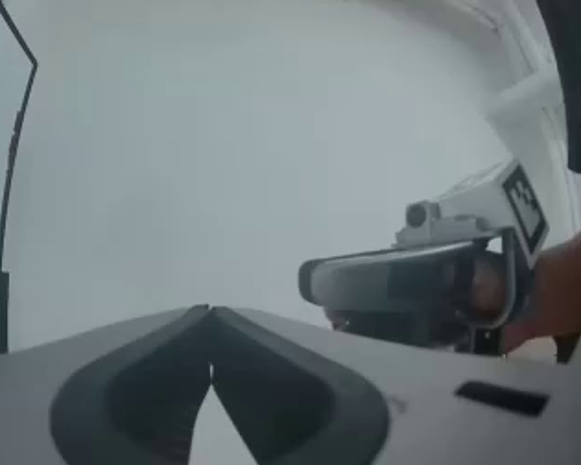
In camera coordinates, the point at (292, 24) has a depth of 126 cm.
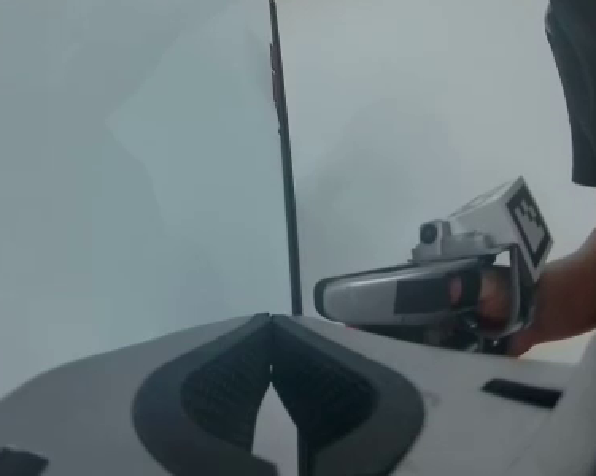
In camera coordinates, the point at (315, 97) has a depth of 67 cm.
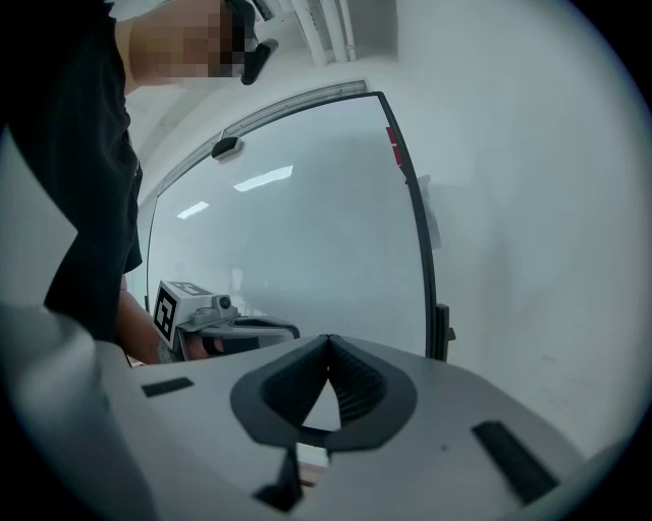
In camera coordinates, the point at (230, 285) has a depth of 37 cm.
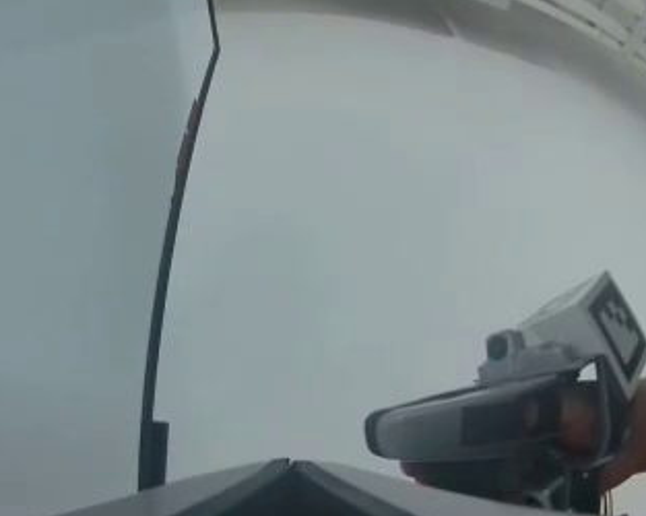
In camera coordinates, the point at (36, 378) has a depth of 12 cm.
